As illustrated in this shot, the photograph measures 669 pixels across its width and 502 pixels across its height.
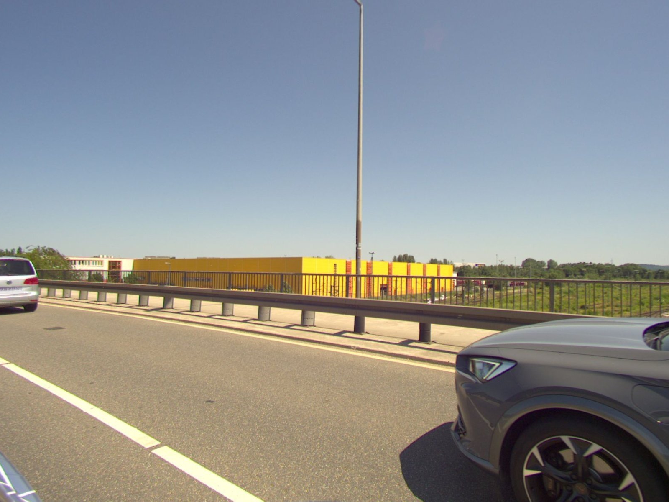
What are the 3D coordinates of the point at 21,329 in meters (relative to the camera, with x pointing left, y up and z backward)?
(6.97, -1.70, -9.16)

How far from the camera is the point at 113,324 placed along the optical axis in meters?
10.0

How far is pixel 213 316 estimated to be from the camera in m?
10.5

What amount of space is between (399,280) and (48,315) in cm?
1002

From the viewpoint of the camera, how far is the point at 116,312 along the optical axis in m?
11.9

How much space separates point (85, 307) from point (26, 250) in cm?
6329

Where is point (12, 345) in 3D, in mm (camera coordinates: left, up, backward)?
(5824, -1661, -7430)

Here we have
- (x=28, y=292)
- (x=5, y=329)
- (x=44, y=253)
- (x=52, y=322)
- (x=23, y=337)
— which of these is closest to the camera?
(x=23, y=337)

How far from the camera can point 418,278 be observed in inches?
389

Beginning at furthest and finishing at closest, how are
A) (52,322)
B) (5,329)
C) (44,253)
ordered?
(44,253), (52,322), (5,329)

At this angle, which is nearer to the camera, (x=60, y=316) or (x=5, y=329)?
(x=5, y=329)

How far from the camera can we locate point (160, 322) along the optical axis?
10156mm

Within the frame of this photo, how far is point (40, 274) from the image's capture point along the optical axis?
454 inches

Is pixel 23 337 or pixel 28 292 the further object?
pixel 28 292

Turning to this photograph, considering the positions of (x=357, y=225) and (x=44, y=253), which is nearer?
(x=357, y=225)

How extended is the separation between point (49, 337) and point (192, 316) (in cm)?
309

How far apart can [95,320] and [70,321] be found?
555mm

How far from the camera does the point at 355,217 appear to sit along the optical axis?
37.0 ft

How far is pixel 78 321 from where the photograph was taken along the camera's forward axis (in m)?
10.5

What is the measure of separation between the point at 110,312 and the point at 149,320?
7.07 feet

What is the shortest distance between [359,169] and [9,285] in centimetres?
973

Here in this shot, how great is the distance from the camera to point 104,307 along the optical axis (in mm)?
13138

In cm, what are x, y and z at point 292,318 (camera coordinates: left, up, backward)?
(103, -161, -1016)
